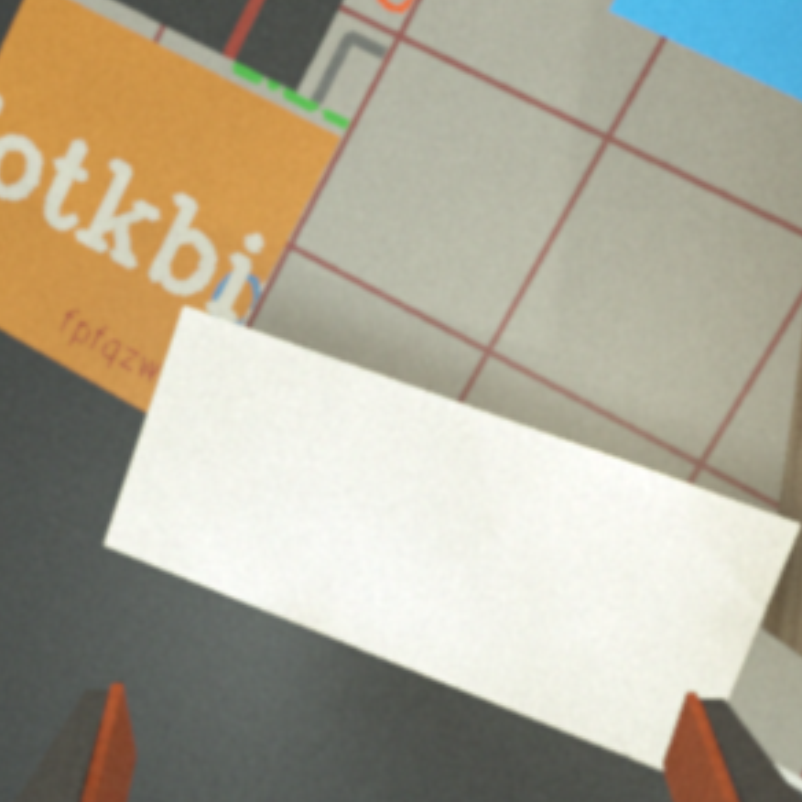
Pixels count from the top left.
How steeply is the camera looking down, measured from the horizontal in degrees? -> 83
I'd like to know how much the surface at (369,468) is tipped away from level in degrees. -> 0
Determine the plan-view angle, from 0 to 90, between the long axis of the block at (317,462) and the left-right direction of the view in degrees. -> 20
